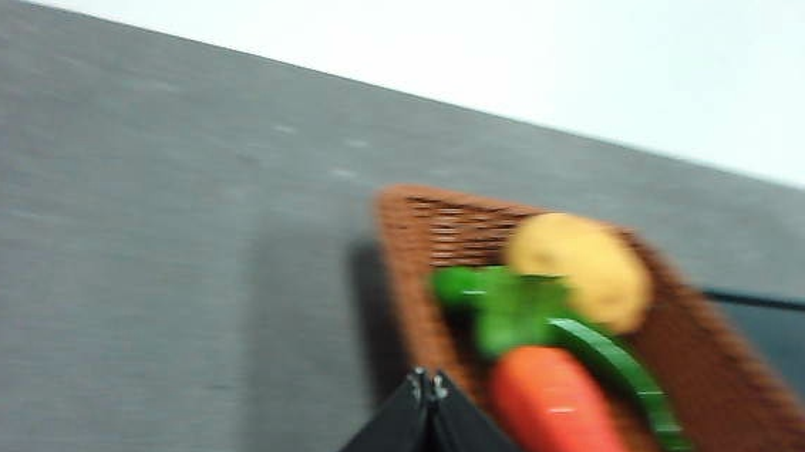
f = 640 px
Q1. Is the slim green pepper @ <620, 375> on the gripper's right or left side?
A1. Right.

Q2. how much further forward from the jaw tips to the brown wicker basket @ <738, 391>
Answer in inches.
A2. Still 6.5 in.

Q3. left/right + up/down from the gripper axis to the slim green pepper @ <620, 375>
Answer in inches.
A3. In the tool frame, pointing the fingers straight at the slim green pepper @ <620, 375> calls for a shift of 4.0 in right and 4.2 in down.

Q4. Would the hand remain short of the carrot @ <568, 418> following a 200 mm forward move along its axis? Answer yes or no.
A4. No

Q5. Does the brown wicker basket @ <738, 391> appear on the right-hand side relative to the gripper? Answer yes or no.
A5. Yes

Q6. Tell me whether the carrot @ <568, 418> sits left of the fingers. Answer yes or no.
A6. No

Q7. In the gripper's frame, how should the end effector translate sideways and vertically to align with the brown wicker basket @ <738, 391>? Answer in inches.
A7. The gripper should go 6.1 in right and 4.0 in down.

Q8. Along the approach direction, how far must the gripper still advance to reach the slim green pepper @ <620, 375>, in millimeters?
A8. Approx. 188 mm.

